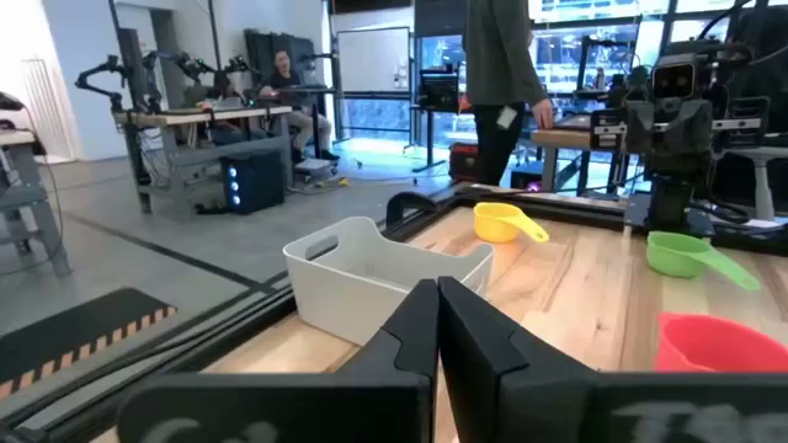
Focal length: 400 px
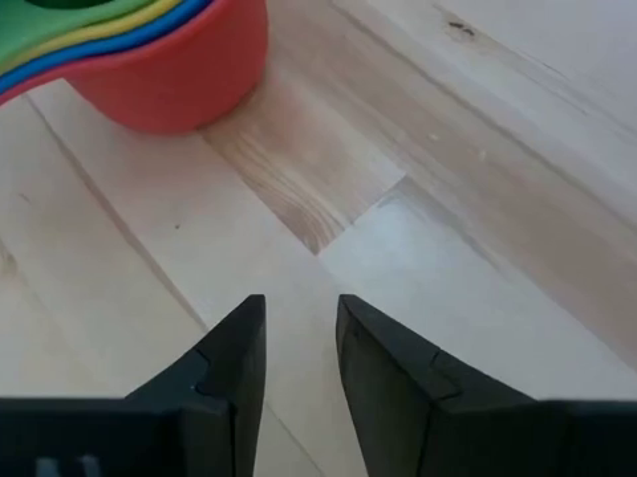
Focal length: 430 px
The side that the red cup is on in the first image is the right.
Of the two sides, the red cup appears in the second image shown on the left.
